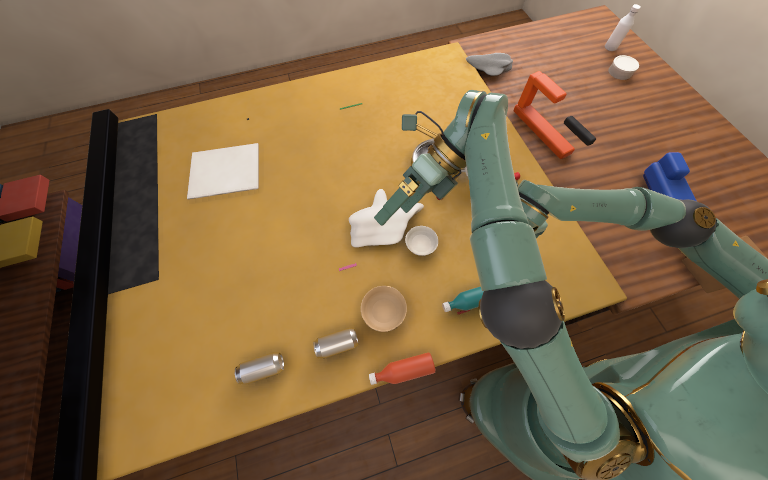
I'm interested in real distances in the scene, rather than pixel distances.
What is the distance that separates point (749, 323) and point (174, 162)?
1589 mm

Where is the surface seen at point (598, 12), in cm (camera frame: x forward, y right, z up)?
(162.6, 109.7, 116.3)

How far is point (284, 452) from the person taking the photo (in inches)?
57.28

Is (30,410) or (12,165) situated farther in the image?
(12,165)

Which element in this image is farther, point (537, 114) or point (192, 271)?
point (537, 114)

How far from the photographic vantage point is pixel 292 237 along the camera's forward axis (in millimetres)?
1096

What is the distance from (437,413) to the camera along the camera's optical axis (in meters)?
1.51

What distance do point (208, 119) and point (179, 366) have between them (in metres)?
0.98

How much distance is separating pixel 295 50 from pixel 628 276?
2.70 m

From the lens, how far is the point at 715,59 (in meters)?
1.64

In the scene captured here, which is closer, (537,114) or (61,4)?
(537,114)

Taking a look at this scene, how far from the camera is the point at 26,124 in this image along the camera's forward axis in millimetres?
2378

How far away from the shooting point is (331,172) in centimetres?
121.0

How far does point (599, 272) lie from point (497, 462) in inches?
39.12

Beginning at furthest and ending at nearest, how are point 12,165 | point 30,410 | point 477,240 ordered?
point 12,165
point 30,410
point 477,240

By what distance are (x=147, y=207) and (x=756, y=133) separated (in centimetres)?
276.4

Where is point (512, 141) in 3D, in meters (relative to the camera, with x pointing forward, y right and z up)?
(1.254, 0.506, 0.388)

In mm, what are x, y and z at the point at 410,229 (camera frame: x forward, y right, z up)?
(1098, 91, 36)

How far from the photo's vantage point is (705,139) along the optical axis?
1.26 meters

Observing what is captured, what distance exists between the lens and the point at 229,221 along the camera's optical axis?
3.703 feet

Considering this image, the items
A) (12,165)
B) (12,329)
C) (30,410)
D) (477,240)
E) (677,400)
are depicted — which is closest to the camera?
(477,240)

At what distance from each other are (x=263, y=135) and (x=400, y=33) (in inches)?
80.06

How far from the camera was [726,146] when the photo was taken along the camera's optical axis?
1.24m
